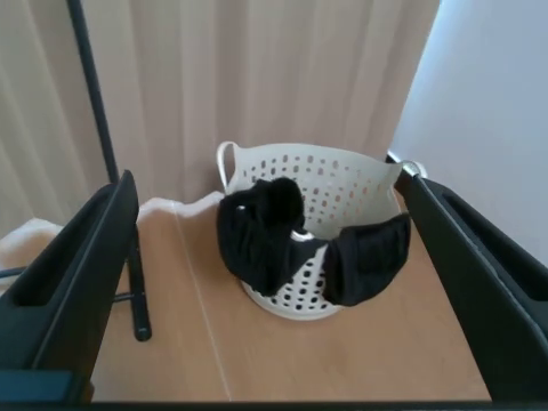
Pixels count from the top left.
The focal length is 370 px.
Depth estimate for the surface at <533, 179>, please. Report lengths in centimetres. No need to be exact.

Around 100 cm.

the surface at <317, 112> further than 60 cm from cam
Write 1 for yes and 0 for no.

1

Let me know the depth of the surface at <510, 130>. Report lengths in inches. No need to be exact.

Somewhere near 40 in.

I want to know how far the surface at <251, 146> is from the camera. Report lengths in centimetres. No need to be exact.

Its depth is about 119 cm.

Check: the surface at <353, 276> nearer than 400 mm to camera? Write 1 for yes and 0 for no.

0

